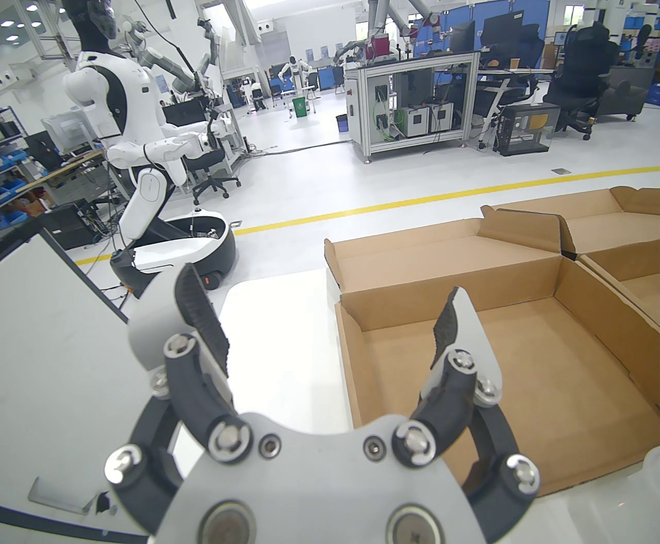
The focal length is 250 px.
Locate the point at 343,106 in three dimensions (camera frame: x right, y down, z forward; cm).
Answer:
(44.2, -344.2, 493.5)

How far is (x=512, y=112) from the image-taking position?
2193 mm

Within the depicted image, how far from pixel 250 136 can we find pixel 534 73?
4.40 meters

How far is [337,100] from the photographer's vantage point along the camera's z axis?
5.30 m

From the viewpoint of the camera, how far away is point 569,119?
2499mm

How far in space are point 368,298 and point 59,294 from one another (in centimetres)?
51.8

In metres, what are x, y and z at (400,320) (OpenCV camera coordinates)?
(0.112, 0.063, 0.347)

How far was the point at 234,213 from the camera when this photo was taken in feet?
7.89

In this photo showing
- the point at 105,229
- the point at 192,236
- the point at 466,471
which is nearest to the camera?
the point at 466,471

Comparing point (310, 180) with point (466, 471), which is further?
point (310, 180)

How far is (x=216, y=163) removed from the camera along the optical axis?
262.6cm

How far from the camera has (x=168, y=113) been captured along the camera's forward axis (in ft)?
7.93

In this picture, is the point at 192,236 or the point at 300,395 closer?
the point at 300,395

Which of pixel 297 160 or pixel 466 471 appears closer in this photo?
pixel 466 471

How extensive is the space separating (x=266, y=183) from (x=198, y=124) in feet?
5.82

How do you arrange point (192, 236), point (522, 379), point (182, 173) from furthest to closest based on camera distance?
point (192, 236) > point (182, 173) > point (522, 379)

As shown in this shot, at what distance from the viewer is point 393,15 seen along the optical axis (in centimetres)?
255.0

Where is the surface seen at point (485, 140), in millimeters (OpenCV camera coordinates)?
(1822, -1499, 2634)

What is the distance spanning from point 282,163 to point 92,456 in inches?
135.49

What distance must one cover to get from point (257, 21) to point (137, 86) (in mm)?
5815

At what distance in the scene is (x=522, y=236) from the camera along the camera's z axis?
388 mm

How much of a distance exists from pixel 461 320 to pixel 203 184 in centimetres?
330.5

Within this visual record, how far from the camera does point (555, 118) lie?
2.20 metres
